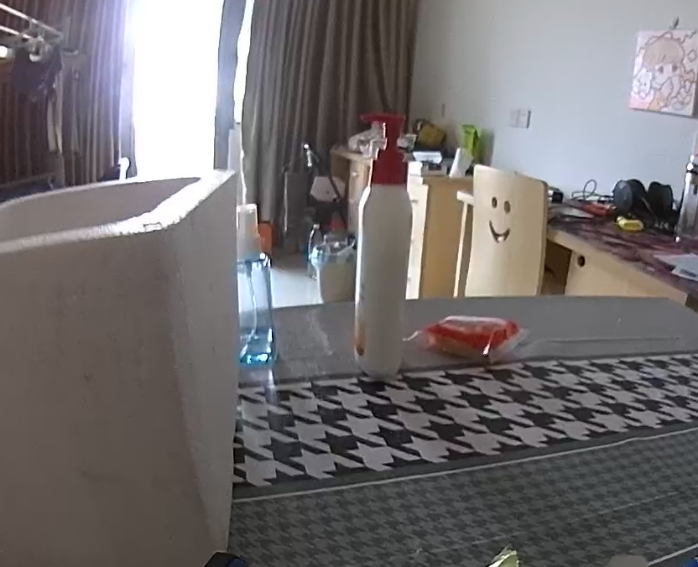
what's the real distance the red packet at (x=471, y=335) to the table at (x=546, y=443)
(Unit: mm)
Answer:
From the red packet at (x=471, y=335) to the table at (x=546, y=443) it is 135 mm.
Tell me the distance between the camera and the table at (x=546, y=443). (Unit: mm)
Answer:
From the viewpoint of this photo, the table at (x=546, y=443) is 313 mm away.
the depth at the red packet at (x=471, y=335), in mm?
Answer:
Seen from the camera, the red packet at (x=471, y=335) lies at a depth of 430 mm.
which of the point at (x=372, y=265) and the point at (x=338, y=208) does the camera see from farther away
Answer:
Between the point at (x=372, y=265) and the point at (x=338, y=208), the object deeper in the scene is the point at (x=338, y=208).
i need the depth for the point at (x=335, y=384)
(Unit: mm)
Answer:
The distance between the lens and the point at (x=335, y=384) is 390 mm.
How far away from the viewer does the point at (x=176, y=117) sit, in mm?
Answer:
Measured from the camera, the point at (x=176, y=117) is 3582 mm away.
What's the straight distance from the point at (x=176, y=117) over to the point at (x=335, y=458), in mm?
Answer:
distance from the point at (x=176, y=117) to the point at (x=335, y=458) is roughly 3787 mm
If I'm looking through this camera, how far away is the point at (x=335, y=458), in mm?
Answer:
The point at (x=335, y=458) has a depth from the camera of 303 mm.
